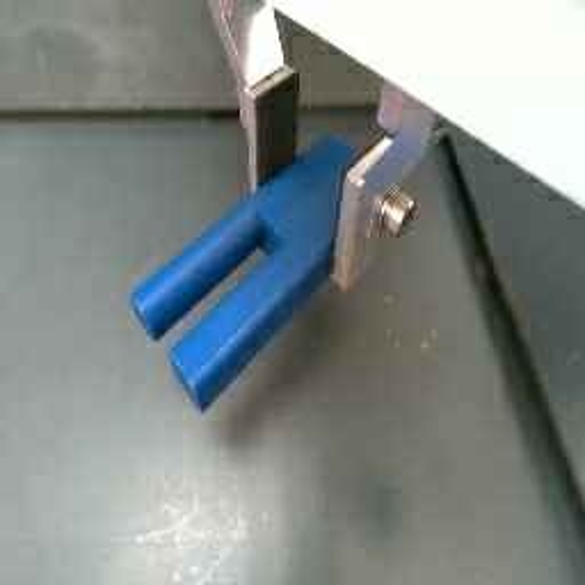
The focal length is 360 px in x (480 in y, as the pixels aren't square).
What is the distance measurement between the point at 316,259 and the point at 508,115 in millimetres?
83

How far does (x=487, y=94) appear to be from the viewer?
63mm

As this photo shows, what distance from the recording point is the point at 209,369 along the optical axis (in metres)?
0.117

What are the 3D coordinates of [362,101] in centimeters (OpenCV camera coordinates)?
(5.0, -9.5, 23.4)

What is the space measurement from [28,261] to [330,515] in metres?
0.177

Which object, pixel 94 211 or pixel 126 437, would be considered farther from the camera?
pixel 94 211

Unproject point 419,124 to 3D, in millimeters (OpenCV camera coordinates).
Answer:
(42, -40, 111)

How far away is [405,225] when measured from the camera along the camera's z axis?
125 millimetres

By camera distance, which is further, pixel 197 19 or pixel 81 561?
pixel 197 19

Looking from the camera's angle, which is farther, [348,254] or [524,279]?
[524,279]

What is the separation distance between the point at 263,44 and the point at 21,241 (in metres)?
0.154

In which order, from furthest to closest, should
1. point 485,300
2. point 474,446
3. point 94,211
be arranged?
point 94,211, point 485,300, point 474,446

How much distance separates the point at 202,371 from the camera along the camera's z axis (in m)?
0.116

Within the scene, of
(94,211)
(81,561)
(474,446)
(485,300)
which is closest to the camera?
(81,561)

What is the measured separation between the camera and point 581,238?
154 mm

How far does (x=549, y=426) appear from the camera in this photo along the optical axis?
15.0 centimetres

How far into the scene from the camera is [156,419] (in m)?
0.151

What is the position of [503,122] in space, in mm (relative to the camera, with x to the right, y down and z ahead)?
(39, -23, 63)

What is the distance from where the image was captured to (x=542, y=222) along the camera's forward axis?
6.55 inches

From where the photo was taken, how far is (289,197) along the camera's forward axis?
15.3cm

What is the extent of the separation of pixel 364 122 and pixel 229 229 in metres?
0.138

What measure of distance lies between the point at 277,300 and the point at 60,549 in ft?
0.345

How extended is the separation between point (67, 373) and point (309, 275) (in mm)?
114
